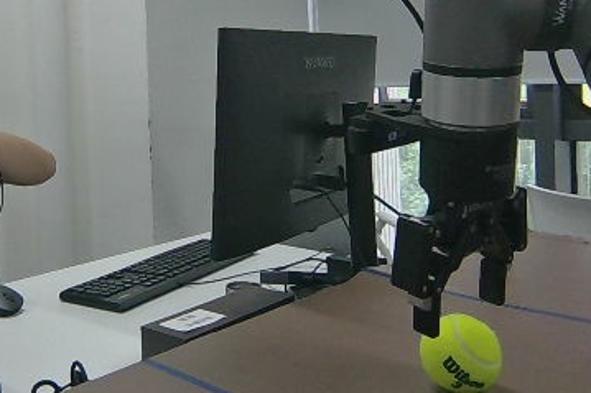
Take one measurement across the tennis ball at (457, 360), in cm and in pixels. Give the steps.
True size: about 6.7 cm
Edge pixels: (435, 382), (490, 328)
Size in the image = sqrt((490 - 435)^2 + (382 - 328)^2) = 77 px
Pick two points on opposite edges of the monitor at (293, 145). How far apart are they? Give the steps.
True size: about 31.8 cm
Edge pixels: (290, 238), (297, 31)
Size in the image = sqrt((297 - 290)^2 + (238 - 31)^2) = 207 px
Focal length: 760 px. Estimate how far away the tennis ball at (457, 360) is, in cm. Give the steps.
Depth = focal length * true size / size in the image = 760 * 6.7 / 77 = 66.1 cm
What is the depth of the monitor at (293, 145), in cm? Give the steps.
Depth = focal length * true size / size in the image = 760 * 31.8 / 207 = 116.8 cm
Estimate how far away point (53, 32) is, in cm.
265.2
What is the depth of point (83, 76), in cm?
267.1
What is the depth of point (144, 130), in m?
2.488
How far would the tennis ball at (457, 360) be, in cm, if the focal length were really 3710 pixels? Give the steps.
Depth = focal length * true size / size in the image = 3710 * 6.7 / 77 = 322.8 cm
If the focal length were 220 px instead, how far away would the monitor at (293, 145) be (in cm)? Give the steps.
Depth = focal length * true size / size in the image = 220 * 31.8 / 207 = 33.8 cm
